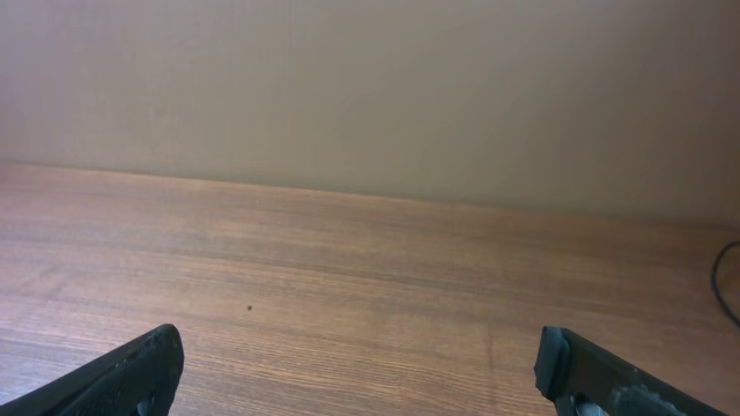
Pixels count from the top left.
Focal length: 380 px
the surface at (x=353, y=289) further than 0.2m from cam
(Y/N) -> Y
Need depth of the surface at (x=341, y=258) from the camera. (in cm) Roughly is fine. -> 47cm
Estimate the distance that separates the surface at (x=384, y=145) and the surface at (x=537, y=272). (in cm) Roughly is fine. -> 30cm
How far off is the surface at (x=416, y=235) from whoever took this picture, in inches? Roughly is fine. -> 21in
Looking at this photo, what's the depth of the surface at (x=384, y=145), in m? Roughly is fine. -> 0.62m
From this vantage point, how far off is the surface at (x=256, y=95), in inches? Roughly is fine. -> 24in
